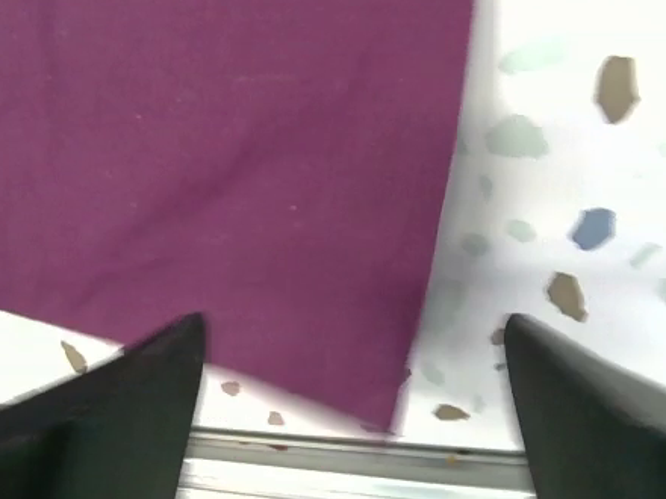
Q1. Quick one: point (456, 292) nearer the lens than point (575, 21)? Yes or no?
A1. No

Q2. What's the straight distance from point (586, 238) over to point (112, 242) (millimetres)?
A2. 192 millimeters

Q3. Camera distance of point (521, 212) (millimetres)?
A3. 202 millimeters

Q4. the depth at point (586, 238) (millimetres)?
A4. 198 millimeters

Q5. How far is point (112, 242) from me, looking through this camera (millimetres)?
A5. 262 millimeters

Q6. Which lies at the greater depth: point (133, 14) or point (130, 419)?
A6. Point (133, 14)

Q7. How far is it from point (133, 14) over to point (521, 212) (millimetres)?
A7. 159 millimeters

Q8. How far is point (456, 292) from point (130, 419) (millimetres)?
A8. 143 millimeters

